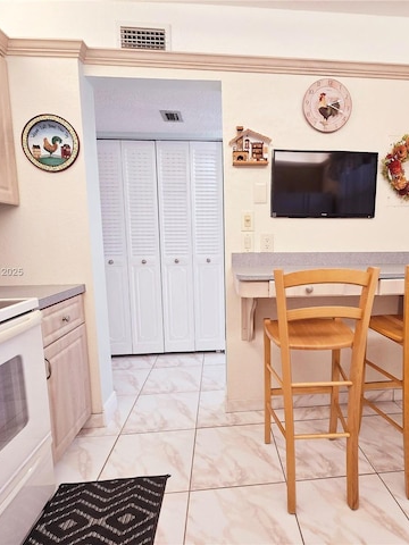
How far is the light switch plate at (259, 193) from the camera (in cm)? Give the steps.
Endpoints: (260, 182), (260, 204)
Physical size ≈ 13.8 cm
Apparent size = 204 - 182 = 22 px
Focal length ≈ 300 px
Depth = focal length * physical size / apparent size = 300 * 13.8 / 22 = 188.2 cm
